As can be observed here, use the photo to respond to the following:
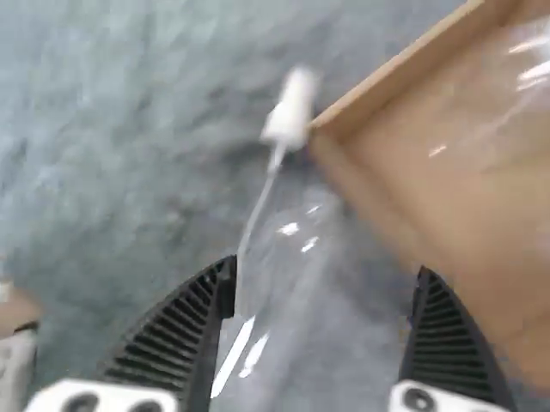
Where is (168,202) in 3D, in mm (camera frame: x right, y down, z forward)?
(-70, -2, 239)

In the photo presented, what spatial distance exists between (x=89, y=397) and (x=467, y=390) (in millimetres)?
74

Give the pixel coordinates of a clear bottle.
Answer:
[284,300]

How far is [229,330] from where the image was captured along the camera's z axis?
0.727ft

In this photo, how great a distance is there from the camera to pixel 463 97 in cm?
24.9

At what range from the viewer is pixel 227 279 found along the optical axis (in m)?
0.119

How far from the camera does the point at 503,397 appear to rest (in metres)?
0.078

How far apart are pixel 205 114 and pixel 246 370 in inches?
6.18

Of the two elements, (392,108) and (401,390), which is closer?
(401,390)

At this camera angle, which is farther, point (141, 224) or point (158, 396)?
point (141, 224)

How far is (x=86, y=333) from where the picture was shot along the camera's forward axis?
225 mm

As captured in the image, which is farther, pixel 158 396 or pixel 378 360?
pixel 378 360

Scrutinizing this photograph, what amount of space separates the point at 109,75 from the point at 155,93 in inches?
1.34

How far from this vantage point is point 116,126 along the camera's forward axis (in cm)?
25.0

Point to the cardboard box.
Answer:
(412, 180)

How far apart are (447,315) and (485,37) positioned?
224 millimetres

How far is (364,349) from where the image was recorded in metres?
0.217

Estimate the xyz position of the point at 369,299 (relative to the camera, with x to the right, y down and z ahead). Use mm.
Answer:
(50, 54, 223)

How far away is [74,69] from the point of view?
0.260 m
